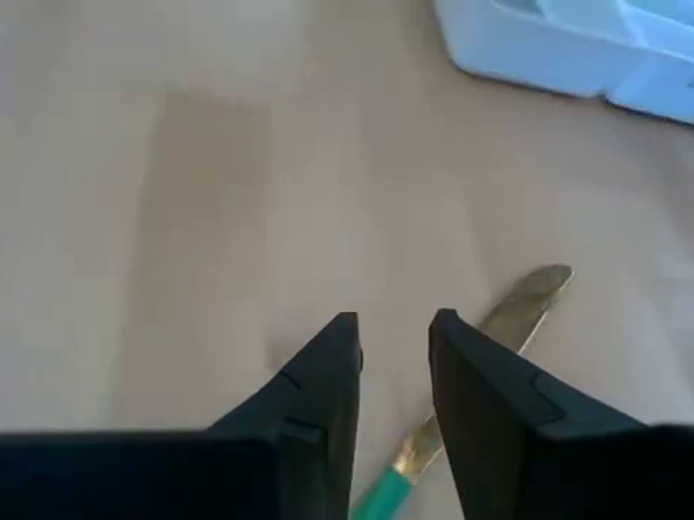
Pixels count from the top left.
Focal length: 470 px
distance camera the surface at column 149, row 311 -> I'd estimate 15.5 cm.
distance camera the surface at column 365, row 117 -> I'd estimate 23.9 cm.
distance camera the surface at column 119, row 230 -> I'd estimate 16.6 cm.
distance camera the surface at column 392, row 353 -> I'd estimate 17.3 cm.
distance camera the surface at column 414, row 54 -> I'd estimate 28.5 cm.
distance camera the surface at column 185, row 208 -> I'd estimate 17.9 cm.
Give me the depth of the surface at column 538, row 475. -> It's 5.8 cm away.
